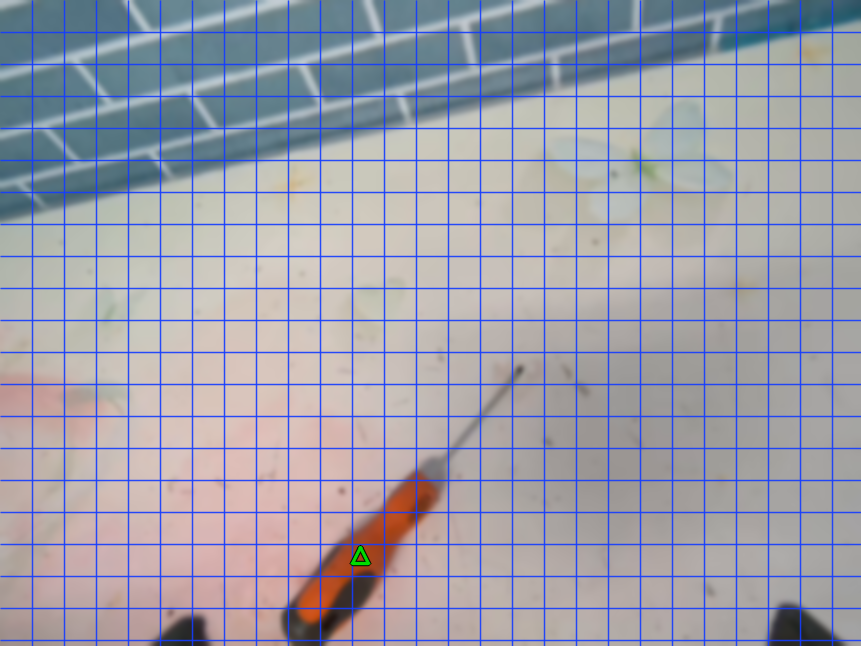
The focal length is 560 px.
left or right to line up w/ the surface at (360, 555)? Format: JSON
{"value": "left"}

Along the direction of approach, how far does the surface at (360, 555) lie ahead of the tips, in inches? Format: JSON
{"value_in": 4.7}

